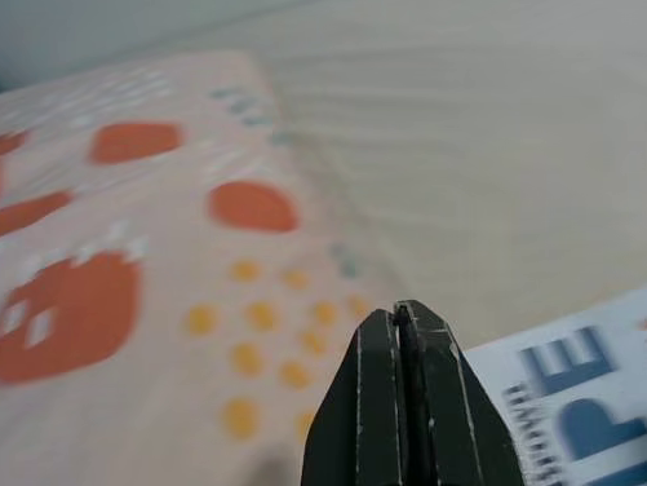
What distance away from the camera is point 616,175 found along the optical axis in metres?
0.396

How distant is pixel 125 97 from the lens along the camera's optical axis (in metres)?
0.441

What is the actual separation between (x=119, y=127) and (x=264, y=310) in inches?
8.67

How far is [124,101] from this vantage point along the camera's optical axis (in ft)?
1.428

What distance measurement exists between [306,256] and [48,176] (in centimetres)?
17.5

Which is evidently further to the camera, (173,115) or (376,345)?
(173,115)

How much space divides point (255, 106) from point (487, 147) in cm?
20.4

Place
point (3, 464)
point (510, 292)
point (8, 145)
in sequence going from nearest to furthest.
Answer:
point (3, 464)
point (510, 292)
point (8, 145)

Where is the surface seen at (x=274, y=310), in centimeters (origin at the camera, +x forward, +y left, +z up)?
(24.0, 2.2, -3.1)

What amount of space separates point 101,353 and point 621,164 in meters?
0.387

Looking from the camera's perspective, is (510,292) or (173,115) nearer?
(510,292)

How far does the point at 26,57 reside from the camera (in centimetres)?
85.5

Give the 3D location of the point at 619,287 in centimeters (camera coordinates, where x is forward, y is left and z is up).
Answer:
(31.6, -18.3, -2.8)

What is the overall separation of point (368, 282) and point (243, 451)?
183mm

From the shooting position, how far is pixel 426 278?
1.199 feet

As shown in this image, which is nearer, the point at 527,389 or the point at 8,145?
the point at 527,389

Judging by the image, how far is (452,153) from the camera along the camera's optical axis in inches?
18.54

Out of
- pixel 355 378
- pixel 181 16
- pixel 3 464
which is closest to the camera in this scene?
pixel 355 378

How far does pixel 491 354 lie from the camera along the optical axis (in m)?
0.268

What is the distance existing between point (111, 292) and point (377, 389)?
194mm

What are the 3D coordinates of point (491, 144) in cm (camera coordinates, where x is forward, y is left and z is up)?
(46.6, -14.9, 8.7)

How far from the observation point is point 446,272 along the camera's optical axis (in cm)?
36.6

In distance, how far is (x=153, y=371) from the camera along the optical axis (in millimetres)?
206
